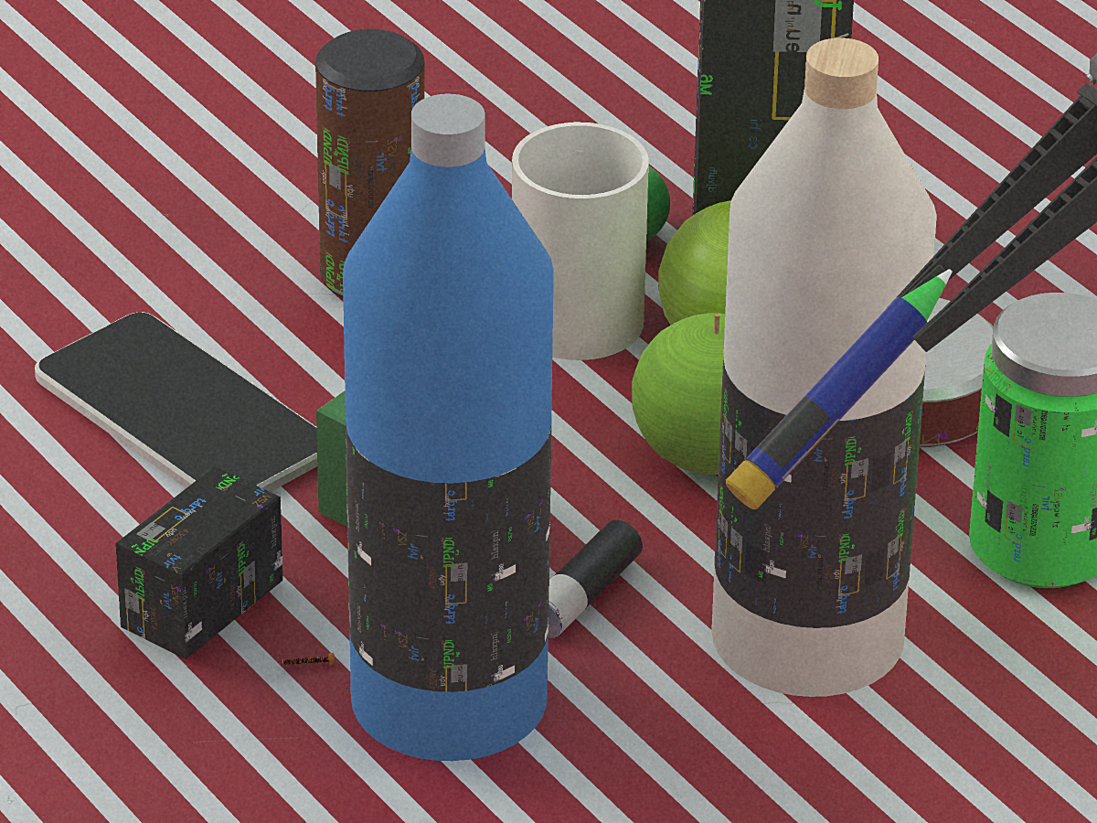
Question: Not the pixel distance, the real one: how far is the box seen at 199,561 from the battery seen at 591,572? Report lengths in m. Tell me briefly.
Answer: approx 0.18 m

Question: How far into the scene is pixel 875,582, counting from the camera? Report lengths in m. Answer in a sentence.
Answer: The depth is 2.01 m.

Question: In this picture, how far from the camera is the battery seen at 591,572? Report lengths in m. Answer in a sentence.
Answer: The battery seen at 591,572 sits about 2.08 m away.

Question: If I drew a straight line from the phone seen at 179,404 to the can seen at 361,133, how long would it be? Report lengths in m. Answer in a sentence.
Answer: The distance is about 0.16 m.

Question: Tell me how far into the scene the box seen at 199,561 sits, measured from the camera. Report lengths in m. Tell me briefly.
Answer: 2.03 m, roughly.

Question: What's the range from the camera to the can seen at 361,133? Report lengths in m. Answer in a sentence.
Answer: That's 2.21 m.

